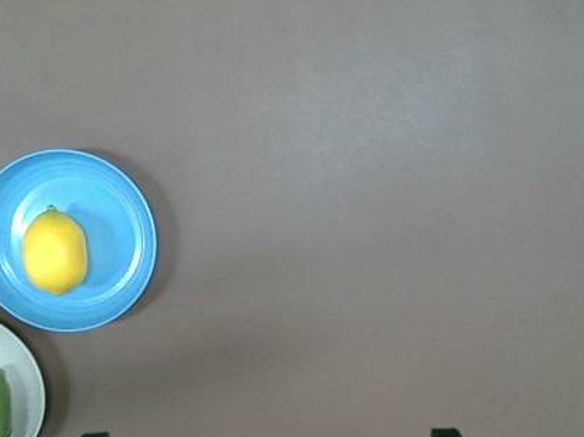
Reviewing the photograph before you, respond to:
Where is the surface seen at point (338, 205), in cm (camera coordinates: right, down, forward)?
(5.2, -1.5, 61.1)

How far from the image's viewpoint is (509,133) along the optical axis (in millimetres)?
607

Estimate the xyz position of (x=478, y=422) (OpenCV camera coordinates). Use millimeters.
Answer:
(223, 243, 629)

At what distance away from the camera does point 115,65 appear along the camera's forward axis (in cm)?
60.0

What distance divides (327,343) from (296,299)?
0.064 m

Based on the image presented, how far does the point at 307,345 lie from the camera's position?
0.621m

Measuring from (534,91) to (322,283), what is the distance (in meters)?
0.322

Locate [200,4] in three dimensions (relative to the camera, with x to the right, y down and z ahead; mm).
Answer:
(-98, -230, 596)

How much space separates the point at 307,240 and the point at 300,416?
0.209m

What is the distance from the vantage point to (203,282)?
616 millimetres

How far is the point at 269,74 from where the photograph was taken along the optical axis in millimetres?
602

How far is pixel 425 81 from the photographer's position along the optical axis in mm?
603

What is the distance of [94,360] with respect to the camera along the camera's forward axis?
0.621 m

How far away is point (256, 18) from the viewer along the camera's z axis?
1.961 ft

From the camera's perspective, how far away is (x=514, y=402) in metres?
0.628

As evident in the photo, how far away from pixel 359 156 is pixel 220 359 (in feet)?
0.920

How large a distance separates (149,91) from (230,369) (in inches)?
12.77

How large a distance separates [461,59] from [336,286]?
289 mm
